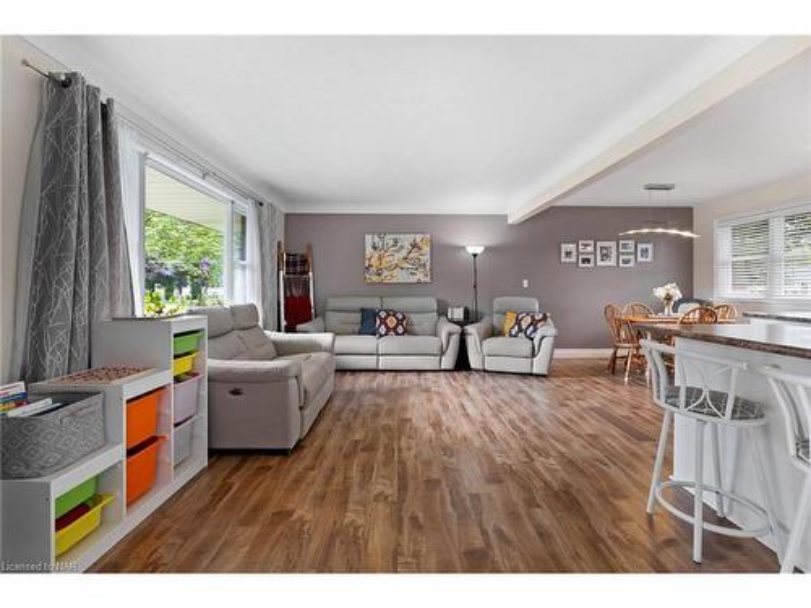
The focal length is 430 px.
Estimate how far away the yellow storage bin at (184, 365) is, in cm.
258.3
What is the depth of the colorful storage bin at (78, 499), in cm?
175.0
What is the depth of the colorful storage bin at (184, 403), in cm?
257.8
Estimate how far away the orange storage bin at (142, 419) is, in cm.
216.4
